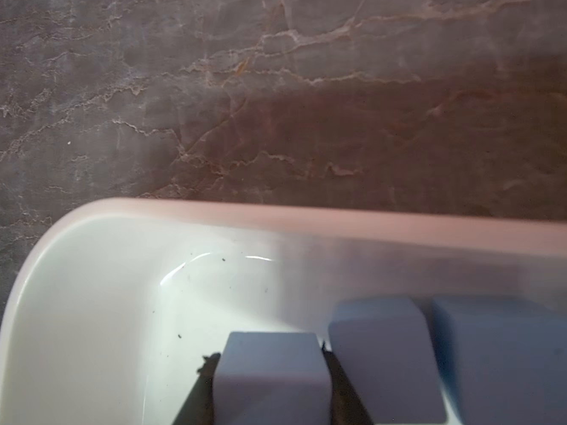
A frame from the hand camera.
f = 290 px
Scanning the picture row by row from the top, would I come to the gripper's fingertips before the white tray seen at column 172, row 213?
No.
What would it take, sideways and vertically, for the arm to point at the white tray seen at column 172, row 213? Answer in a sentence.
The offset is 2.6 cm left and 5.2 cm up.
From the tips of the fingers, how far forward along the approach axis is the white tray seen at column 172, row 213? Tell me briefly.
0.7 cm along the approach axis.
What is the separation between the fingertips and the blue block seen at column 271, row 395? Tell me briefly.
About 2.4 cm.
